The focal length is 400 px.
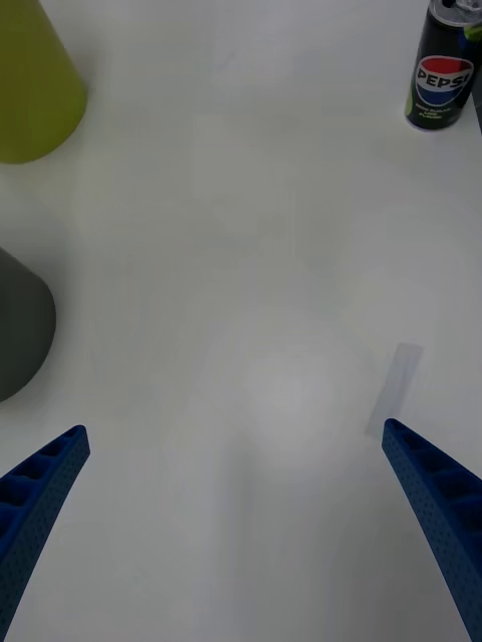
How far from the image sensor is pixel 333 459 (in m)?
0.32

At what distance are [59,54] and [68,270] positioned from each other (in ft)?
0.81

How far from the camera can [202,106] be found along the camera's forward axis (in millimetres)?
469

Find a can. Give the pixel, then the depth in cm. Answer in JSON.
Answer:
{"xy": [443, 73], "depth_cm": 33.9}

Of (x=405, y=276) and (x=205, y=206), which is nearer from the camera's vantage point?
(x=405, y=276)

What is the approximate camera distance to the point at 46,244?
0.45 metres

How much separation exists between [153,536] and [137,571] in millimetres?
29

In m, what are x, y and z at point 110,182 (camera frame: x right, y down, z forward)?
(-0.150, -0.165, 0.459)

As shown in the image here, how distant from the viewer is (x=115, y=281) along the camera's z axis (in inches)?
16.34

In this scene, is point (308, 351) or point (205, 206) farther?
point (205, 206)

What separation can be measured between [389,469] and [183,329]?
0.709 feet

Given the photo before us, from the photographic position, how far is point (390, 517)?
11.61 inches

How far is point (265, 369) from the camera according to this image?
35.4cm

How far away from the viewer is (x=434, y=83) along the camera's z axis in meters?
0.35

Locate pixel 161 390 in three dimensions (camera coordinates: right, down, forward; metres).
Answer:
(-0.073, 0.063, 0.366)

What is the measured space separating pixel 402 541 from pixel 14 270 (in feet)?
1.28

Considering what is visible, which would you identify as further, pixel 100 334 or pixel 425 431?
pixel 100 334

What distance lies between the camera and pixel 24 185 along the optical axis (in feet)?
1.59
